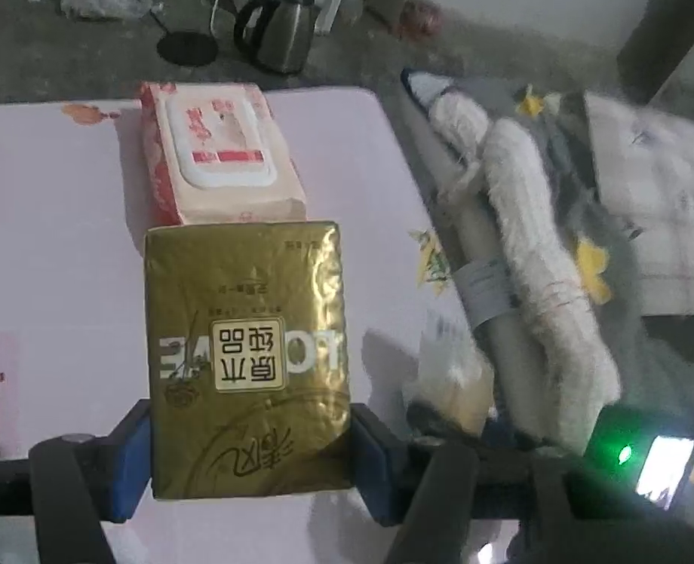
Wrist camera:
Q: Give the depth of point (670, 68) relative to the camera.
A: 1.826 m
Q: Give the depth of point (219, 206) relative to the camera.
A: 0.388 m
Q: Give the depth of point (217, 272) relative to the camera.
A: 0.129 m
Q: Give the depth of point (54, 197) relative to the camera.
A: 0.398 m
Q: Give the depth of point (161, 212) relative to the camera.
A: 0.393 m
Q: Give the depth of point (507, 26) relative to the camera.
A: 1.805 m
